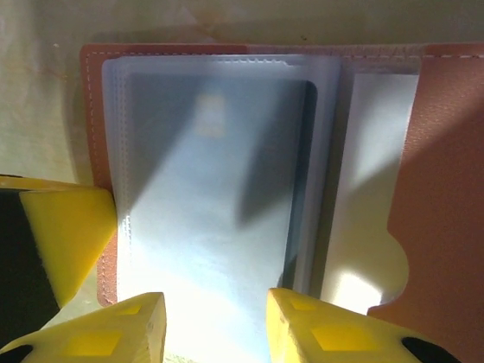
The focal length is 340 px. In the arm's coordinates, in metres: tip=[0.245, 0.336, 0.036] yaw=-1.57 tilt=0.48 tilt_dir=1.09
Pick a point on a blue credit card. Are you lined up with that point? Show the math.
Blue credit card: at (216, 210)
Going straight down, the gripper lands at: (231, 287)
Offset right in the picture ≈ -0.004 m
Offset up in the picture ≈ 0.025 m
Picture right, in the arm's axes = (cos(yaw), sin(yaw)) = (cos(-1.57), sin(-1.57)) = (0.001, -1.000)
Picture up, in the arm's axes = (-sin(yaw), cos(yaw)) = (1.000, 0.001)
Move = offset right × picture right + offset up × picture up = -0.004 × (0.001, -1.000) + 0.025 × (1.000, 0.001) = (0.025, 0.004) m
Target = tip + move = (0.245, 0.336) + (0.025, 0.004) = (0.270, 0.340) m
Distance to move = √(0.025² + 0.004²) = 0.025 m
Lined up (within 0.02 m)? 0.025 ≥ 0.02, so no
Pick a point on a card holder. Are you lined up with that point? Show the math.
Card holder: at (441, 184)
Going straight down, the gripper lands at: (231, 287)
Offset right in the picture ≈ 0.051 m
Offset up in the picture ≈ 0.036 m
Picture right, in the arm's axes = (cos(yaw), sin(yaw)) = (cos(-1.57), sin(-1.57)) = (0.001, -1.000)
Picture up, in the arm's axes = (-sin(yaw), cos(yaw)) = (1.000, 0.001)
Move = offset right × picture right + offset up × picture up = 0.051 × (0.001, -1.000) + 0.036 × (1.000, 0.001) = (0.036, -0.051) m
Target = tip + move = (0.245, 0.336) + (0.036, -0.051) = (0.281, 0.285) m
Distance to move = √(0.036² + (-0.051)²) = 0.062 m
Lined up (within 0.02 m)? 0.062 ≥ 0.02, so no
